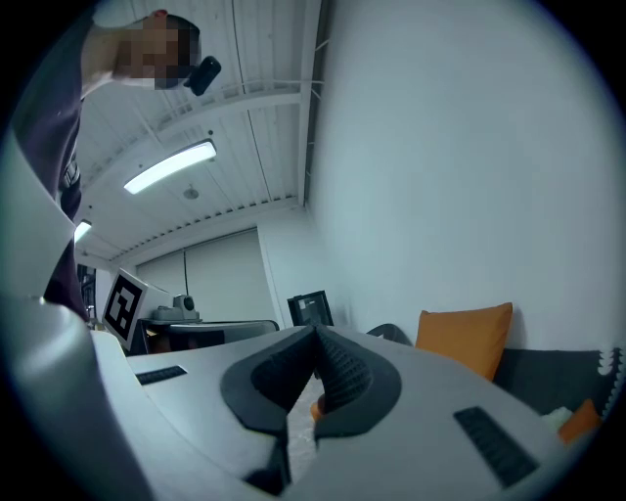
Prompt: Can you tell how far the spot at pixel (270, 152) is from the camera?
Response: 5.9 feet

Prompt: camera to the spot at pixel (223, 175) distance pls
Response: 6.2 feet

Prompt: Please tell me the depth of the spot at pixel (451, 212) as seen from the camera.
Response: 1.4 feet

